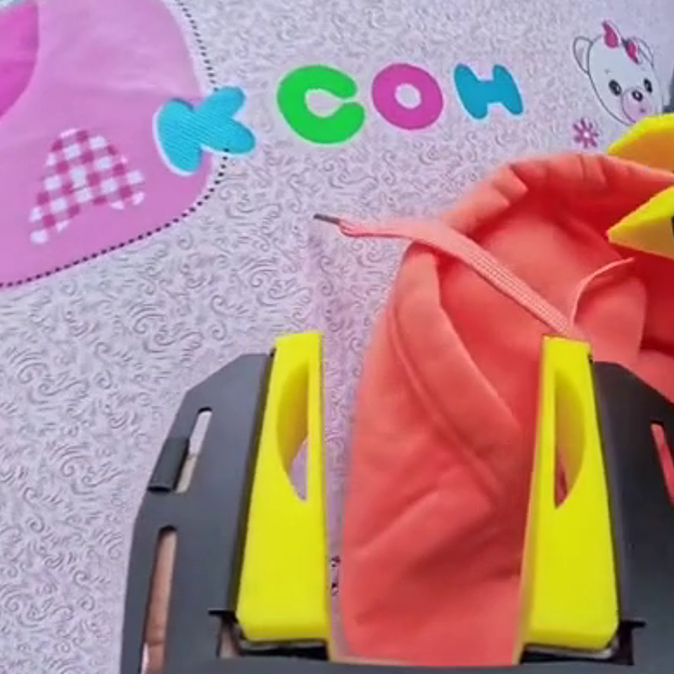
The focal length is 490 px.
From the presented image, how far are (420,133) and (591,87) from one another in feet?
0.536

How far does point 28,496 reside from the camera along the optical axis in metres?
0.177

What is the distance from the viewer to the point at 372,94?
235 millimetres

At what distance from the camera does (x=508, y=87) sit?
266 millimetres

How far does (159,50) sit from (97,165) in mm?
62

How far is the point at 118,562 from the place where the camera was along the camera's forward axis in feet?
0.621

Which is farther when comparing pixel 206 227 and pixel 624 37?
pixel 624 37

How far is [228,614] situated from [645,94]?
43.7 centimetres

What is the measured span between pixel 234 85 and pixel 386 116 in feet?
0.257

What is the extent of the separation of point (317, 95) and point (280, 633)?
228 mm

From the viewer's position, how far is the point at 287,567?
0.071m

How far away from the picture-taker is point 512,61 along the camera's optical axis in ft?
0.878

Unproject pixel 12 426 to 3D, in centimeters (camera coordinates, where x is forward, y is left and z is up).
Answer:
(17.6, 13.4, -3.5)

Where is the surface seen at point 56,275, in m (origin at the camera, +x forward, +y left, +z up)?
(0.185, 0.117, 0.025)

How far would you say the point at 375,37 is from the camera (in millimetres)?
236

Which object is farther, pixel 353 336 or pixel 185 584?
pixel 353 336

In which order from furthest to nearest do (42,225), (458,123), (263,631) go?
(458,123) → (42,225) → (263,631)

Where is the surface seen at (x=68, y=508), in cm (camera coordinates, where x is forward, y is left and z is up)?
(18.3, 11.5, -7.0)

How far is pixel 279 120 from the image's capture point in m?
0.218

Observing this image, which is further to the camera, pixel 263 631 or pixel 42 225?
pixel 42 225

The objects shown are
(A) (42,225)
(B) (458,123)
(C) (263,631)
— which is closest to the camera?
(C) (263,631)

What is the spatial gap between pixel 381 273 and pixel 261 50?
12.5 centimetres

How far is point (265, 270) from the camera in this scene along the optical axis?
21.5 cm
